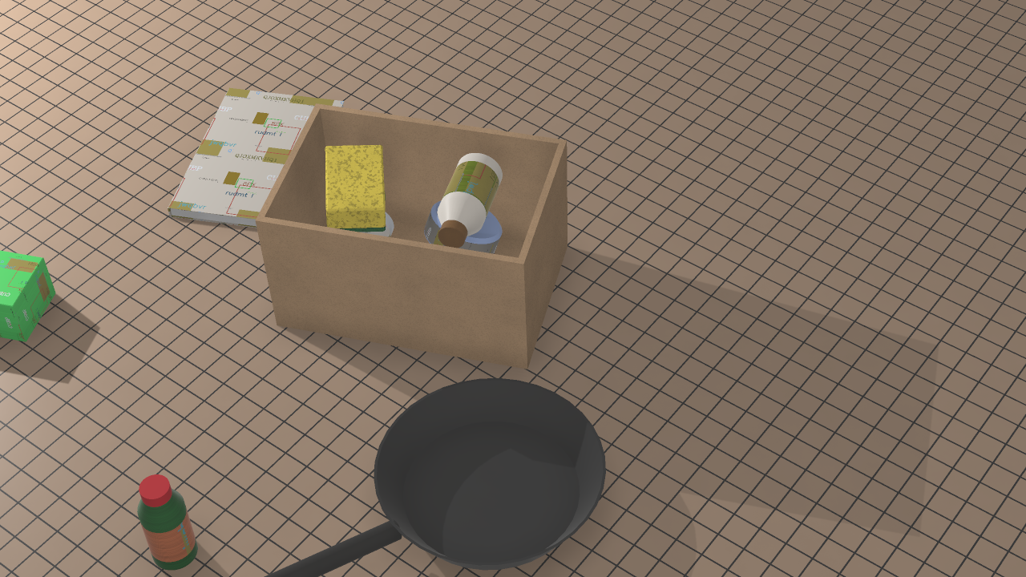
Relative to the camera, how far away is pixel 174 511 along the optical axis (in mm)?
1584

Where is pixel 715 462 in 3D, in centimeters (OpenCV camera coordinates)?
(21.5, 18.6, 171.0)

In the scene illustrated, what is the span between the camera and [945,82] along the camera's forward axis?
2.127m

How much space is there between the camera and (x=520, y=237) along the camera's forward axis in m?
1.938

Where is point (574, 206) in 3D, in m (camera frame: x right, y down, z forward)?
(0.076, -0.102, 1.986)

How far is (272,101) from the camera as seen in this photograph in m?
2.118

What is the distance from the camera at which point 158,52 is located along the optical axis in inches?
87.46

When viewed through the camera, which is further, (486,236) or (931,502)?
(486,236)

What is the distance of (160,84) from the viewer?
7.131 ft

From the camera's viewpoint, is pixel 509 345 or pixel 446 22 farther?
pixel 446 22

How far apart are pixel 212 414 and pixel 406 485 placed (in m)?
0.244

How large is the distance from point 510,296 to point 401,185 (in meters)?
0.271

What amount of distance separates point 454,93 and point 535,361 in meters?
0.484

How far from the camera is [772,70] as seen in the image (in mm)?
2154

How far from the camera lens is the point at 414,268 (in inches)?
68.19

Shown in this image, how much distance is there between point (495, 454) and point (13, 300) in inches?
22.85

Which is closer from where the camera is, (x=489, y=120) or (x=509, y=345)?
(x=509, y=345)
